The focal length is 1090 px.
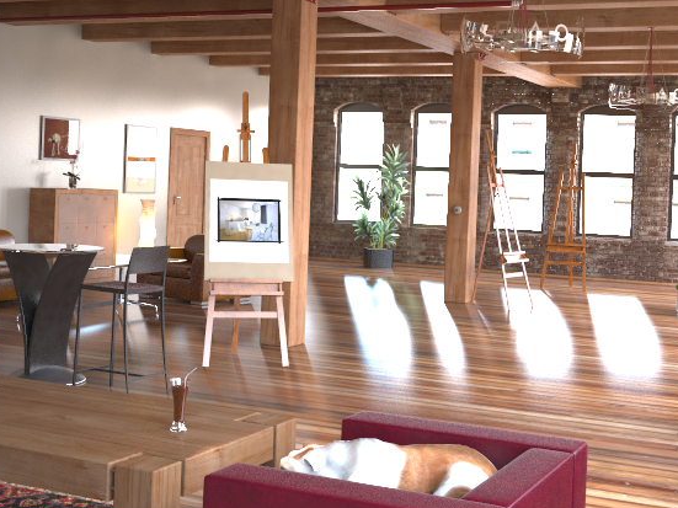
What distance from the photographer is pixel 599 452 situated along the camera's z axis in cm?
608

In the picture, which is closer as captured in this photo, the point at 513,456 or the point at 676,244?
the point at 513,456

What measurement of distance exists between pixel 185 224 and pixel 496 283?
4.73 m

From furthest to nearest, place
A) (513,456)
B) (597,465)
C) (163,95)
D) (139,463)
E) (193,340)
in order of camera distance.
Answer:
(163,95) → (193,340) → (597,465) → (513,456) → (139,463)

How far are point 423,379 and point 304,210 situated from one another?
2119 mm

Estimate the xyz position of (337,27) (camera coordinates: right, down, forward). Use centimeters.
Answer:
(-1, -259, 1234)

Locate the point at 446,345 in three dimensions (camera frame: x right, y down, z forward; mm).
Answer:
(971, 820, 9888)

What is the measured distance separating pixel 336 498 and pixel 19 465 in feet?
3.94

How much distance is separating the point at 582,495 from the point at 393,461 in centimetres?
71

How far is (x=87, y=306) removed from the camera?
1082cm

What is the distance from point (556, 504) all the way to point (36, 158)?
11105mm

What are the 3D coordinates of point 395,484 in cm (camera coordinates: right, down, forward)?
(18, 72, 346)

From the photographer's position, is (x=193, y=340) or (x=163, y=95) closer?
(x=193, y=340)

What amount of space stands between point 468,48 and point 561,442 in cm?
371

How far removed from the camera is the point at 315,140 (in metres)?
19.6

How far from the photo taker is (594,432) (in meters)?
6.57

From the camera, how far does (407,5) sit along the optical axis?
9.66 m

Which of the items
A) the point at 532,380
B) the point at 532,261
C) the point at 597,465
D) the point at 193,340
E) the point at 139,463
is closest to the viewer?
the point at 139,463

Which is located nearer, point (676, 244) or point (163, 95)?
point (163, 95)

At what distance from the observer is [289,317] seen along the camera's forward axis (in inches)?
371

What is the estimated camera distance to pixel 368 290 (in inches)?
569

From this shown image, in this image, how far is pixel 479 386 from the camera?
7909mm

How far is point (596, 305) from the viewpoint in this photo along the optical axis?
44.7 ft
